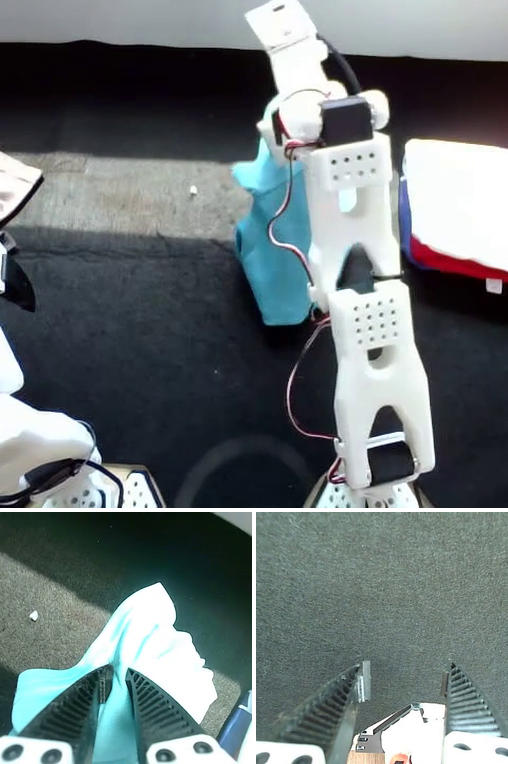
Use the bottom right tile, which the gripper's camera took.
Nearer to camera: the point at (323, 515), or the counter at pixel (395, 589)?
The point at (323, 515), it seems.
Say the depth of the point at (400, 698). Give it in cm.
The point at (400, 698) sits about 23.9 centimetres away.
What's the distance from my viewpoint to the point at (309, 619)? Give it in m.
Maybe 0.184 metres.
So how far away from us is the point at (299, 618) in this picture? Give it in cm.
I'd say 18.2 centimetres.
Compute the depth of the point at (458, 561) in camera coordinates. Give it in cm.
I'd say 16.5 centimetres.
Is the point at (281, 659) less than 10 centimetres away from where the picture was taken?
no
